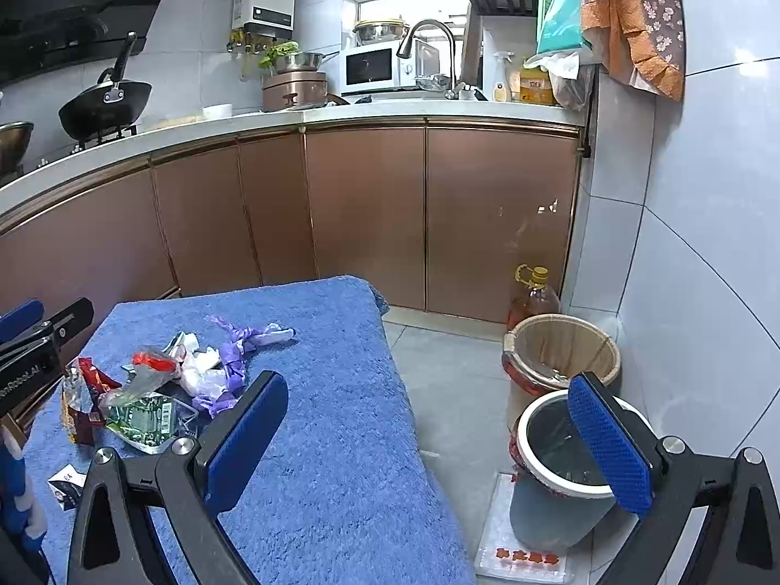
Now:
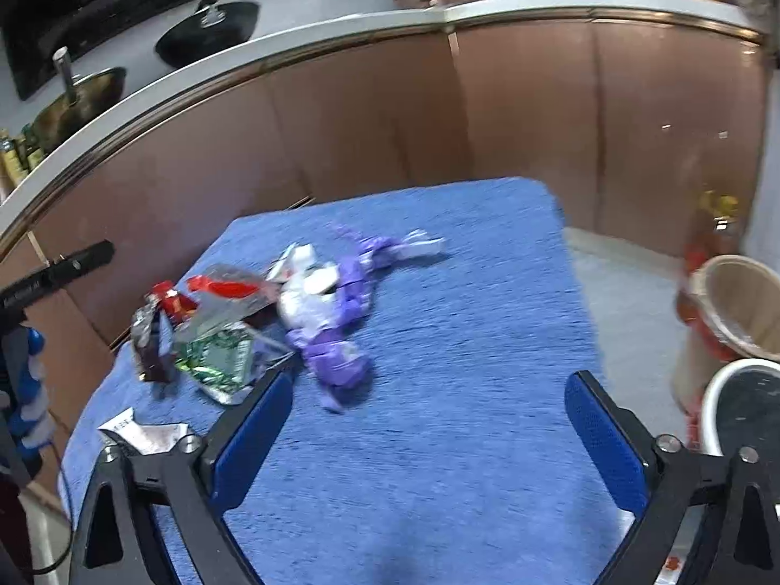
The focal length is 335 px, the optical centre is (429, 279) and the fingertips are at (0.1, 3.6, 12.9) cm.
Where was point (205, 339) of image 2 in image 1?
[130, 405]
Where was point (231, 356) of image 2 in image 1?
[153, 417]
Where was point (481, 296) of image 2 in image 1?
[321, 367]
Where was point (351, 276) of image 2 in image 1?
[231, 357]
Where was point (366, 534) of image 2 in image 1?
[276, 520]
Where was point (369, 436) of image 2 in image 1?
[263, 461]
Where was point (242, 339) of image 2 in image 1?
[164, 402]
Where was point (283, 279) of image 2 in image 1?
[181, 360]
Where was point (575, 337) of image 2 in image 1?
[386, 388]
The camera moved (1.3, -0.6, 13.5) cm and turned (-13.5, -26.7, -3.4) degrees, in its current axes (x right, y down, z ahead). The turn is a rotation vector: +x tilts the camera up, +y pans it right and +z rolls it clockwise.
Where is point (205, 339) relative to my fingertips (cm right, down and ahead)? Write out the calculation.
Match in image 1: (130, 405)
Lens distortion: too large to triangulate
Depth by eye ~ 25.2 cm
Right of the camera ~ -20.4 cm
Down from the camera ~ 5.5 cm
Offset = (right, down, depth) - fingertips = (-20.4, 5.5, 25.2) - (0.1, 3.6, 12.9) = (-20.5, 1.9, 12.3) cm
Between the fingers? no
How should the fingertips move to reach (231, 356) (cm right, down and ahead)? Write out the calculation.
Match in image 1: (153, 417)
Lens distortion: too large to triangulate
Depth by eye ~ 24.3 cm
Right of the camera ~ -16.8 cm
Down from the camera ~ 6.6 cm
Offset = (right, down, depth) - fingertips = (-16.8, 6.6, 24.3) - (0.1, 3.6, 12.9) = (-16.9, 3.0, 11.4) cm
Between the fingers? no
